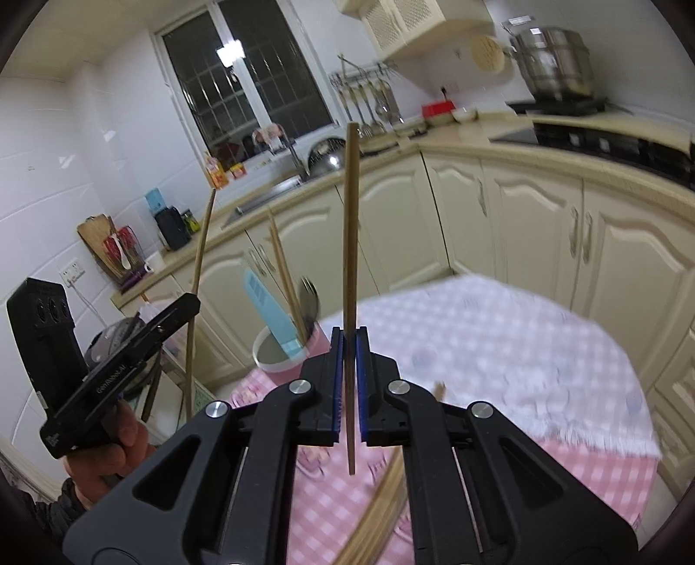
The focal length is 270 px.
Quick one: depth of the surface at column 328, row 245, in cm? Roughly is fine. 121 cm
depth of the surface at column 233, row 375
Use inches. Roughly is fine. 54 in
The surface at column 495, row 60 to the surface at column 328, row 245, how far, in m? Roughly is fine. 1.28 m
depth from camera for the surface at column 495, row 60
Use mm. 872 mm
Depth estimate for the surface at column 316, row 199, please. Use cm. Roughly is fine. 111 cm
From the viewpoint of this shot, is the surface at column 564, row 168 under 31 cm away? no
